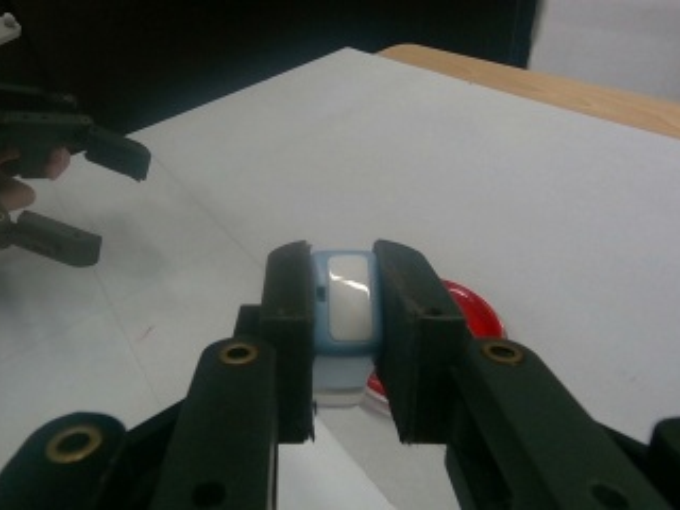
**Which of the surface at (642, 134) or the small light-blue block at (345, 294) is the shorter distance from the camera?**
small light-blue block at (345, 294)

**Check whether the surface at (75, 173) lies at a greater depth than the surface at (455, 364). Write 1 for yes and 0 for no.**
1

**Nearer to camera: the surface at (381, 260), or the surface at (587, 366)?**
surface at (381, 260)

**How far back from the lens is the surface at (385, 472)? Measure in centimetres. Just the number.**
19.3

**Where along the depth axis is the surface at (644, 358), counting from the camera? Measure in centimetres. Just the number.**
22.3

